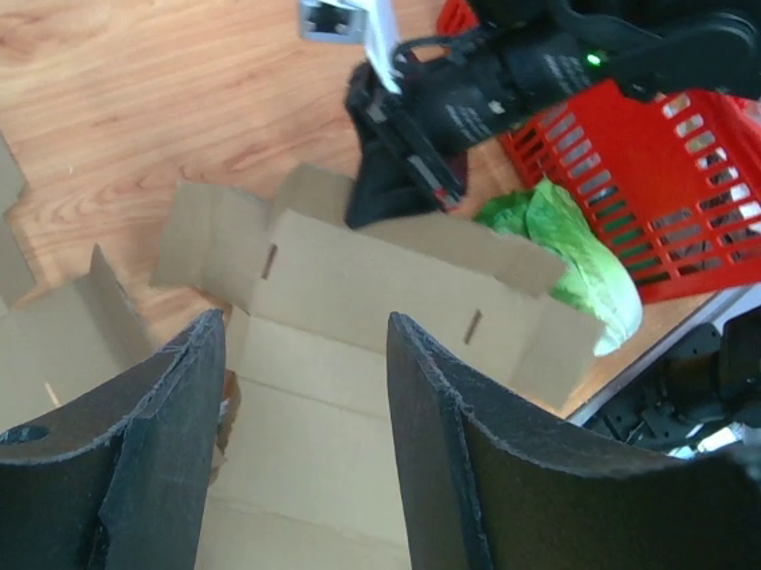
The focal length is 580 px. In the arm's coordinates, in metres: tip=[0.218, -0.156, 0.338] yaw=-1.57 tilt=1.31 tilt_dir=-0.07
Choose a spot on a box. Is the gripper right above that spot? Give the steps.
Box: at (313, 280)
Spot straight below the gripper: (186, 443)
Gap right in the image: about 0.083 m
Gap up in the image: about 0.121 m
Image right, in the arm's axes = (cos(yaw), sin(yaw)) = (cos(-1.57), sin(-1.57)) = (0.001, -1.000)
Image up, in the arm's axes = (-sin(yaw), cos(yaw)) = (1.000, 0.001)
Move = gap right * image right + gap up * image up = 0.083 * (0.001, -1.000) + 0.121 * (1.000, 0.001) = (0.121, -0.083) m
New position = tip + move = (0.218, -0.156) + (0.121, -0.083) = (0.339, -0.239) m
Distance to move = sqrt(0.121^2 + (-0.083)^2) = 0.147 m
Lined up (within 0.02 m)? 0.147 >= 0.02, so no
